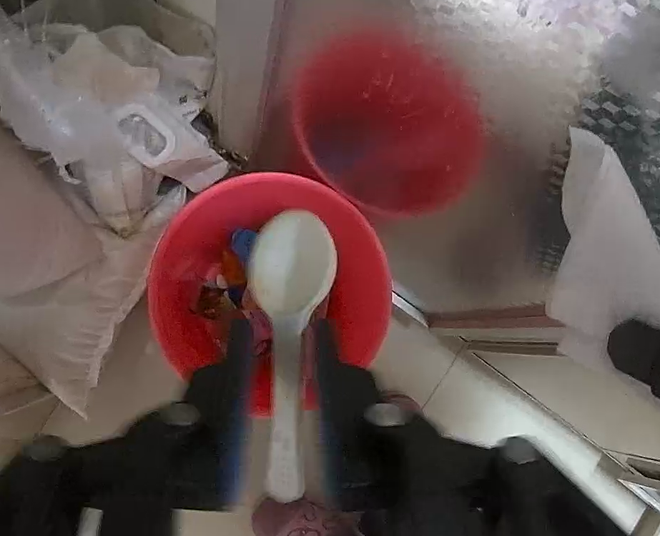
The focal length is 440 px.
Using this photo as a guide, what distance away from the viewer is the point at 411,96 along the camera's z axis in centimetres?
21.7

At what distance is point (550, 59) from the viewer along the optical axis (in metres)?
0.144

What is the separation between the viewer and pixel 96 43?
227 mm

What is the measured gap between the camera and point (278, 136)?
34.5cm

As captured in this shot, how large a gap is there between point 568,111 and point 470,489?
0.164 meters

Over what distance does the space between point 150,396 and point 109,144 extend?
380mm

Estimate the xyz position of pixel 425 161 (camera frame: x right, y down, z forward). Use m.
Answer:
(0.063, -0.067, 0.270)

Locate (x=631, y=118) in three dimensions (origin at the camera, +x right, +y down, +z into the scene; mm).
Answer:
(129, -56, 143)

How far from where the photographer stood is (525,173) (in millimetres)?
222

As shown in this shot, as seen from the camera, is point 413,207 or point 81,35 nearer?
point 81,35

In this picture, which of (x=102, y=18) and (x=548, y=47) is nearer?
(x=548, y=47)

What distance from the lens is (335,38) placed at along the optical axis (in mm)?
204

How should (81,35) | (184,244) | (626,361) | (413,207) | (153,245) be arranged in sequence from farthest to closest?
(153,245) > (184,244) > (413,207) > (81,35) > (626,361)

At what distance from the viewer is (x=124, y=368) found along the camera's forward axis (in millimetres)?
538

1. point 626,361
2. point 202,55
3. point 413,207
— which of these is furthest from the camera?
point 413,207

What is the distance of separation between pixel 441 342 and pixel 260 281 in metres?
0.553

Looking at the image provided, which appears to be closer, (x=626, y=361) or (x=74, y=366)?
(x=626, y=361)

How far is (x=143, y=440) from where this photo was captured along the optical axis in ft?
0.236

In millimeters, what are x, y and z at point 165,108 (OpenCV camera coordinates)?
(-139, -135, 334)

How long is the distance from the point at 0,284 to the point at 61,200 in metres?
0.111

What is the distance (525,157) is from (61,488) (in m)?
0.234

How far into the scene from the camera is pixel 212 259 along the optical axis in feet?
1.678
